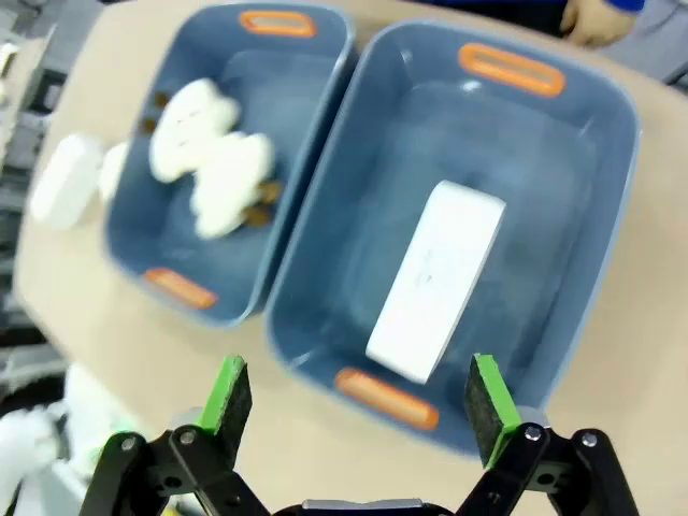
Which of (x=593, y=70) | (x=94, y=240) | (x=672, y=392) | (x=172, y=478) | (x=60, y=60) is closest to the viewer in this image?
(x=172, y=478)

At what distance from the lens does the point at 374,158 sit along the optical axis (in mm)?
331

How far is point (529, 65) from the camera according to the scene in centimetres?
23.6

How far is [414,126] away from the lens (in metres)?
0.33

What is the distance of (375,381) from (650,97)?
364 mm

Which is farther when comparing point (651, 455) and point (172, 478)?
point (651, 455)

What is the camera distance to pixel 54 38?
2.28m

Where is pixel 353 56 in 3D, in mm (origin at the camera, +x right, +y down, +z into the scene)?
(6, -159, 269)

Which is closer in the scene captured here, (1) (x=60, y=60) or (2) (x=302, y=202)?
(2) (x=302, y=202)

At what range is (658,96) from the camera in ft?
0.85

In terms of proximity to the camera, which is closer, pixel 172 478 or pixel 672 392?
pixel 172 478

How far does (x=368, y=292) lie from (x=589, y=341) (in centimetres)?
20.0

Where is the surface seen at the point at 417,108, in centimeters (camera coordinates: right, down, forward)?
(6.5, -14.0, 32.6)

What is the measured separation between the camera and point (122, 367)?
0.46 metres

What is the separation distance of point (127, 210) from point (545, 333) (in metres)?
0.40

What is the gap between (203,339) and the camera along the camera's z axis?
16.14 inches

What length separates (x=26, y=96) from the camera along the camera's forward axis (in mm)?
1058

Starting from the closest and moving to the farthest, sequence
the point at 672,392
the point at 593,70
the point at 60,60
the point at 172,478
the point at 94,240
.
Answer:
1. the point at 172,478
2. the point at 593,70
3. the point at 672,392
4. the point at 94,240
5. the point at 60,60

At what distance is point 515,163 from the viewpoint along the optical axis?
0.988 ft

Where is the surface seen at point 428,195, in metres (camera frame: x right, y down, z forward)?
(0.071, -0.060, 0.325)

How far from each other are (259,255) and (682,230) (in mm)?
405

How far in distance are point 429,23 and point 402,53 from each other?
40 millimetres

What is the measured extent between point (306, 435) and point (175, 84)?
1.258 ft
